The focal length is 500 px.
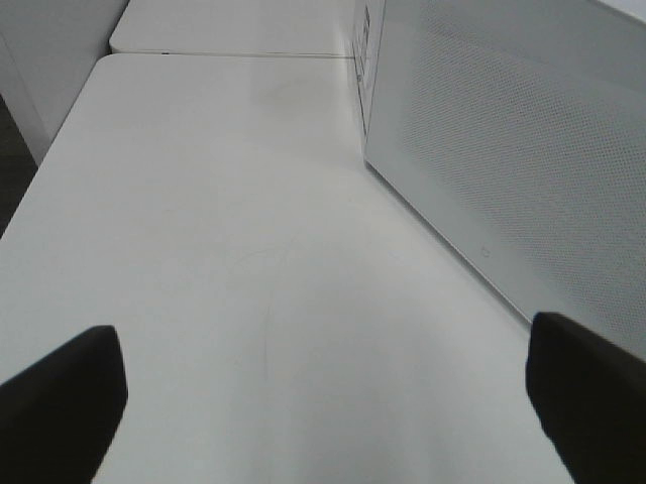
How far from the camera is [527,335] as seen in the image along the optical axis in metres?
0.41

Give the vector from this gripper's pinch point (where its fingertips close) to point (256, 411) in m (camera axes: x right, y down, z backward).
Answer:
(-0.046, 0.108, -0.242)

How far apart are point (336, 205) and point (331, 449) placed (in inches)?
9.45

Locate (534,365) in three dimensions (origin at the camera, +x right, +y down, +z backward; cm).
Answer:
(5.0, 3.4, -11.8)

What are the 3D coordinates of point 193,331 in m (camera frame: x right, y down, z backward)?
(-0.104, 0.091, -0.407)

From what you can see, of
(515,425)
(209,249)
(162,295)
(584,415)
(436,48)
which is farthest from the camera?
(209,249)

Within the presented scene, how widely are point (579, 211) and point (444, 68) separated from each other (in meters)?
0.15

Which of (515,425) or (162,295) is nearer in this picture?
(515,425)

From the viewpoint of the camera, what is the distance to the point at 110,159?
547 mm

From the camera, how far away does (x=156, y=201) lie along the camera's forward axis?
506 mm

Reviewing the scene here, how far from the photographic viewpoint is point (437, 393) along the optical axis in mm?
377

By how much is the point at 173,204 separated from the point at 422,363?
285 mm

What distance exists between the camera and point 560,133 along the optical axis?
0.32m

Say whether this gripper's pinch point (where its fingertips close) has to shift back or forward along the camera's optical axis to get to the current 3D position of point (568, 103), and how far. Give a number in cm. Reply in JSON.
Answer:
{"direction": "forward", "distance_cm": 18.9}

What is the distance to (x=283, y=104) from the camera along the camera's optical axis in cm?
63.1

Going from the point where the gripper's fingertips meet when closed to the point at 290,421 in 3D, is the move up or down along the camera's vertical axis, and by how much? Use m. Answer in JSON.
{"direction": "down", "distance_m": 0.113}

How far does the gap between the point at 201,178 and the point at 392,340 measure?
264 millimetres

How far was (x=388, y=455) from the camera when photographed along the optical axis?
34.6 cm

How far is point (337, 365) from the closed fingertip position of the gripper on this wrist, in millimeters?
282

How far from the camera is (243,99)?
63.5 centimetres

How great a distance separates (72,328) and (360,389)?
0.24m

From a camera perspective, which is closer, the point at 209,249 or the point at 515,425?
the point at 515,425

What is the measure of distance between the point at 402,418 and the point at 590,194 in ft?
0.66

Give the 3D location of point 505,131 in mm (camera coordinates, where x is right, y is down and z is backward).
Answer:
(133, -64, -361)

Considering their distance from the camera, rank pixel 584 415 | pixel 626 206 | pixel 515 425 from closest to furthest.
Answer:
1. pixel 584 415
2. pixel 626 206
3. pixel 515 425

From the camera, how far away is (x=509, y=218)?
1.273ft
